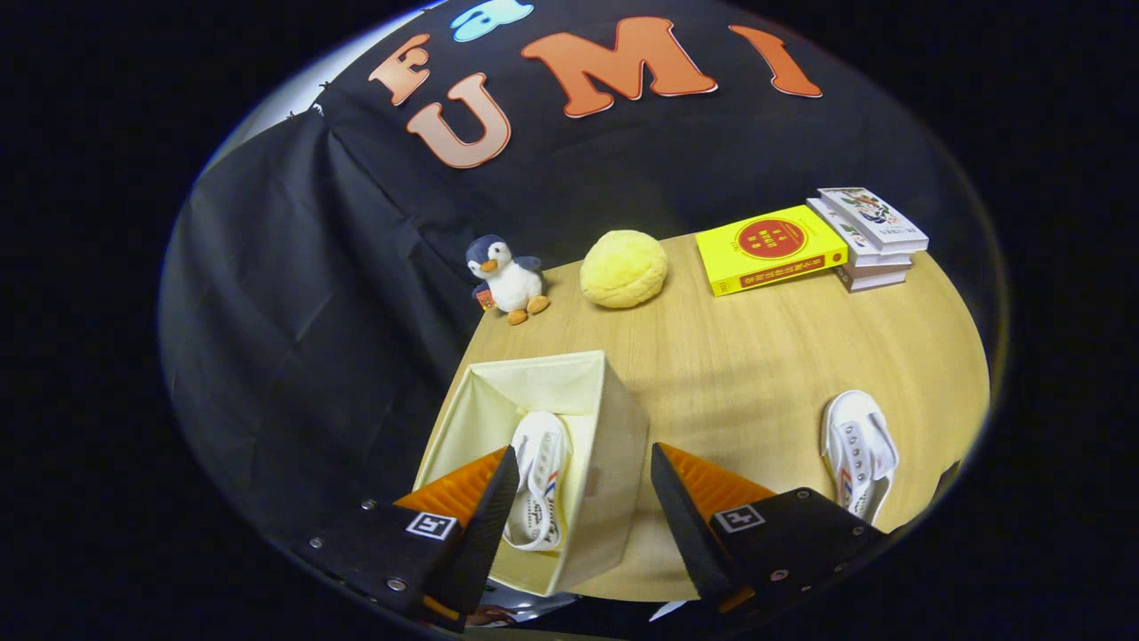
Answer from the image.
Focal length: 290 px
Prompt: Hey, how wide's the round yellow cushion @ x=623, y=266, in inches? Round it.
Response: around 6 in

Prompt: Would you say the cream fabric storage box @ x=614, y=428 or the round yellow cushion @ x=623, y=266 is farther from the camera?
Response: the round yellow cushion

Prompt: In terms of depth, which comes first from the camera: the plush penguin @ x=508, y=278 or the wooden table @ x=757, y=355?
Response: the wooden table

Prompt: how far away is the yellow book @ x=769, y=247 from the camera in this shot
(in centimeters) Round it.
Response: around 38 cm

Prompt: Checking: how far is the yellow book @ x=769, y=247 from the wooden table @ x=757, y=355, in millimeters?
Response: around 210 mm

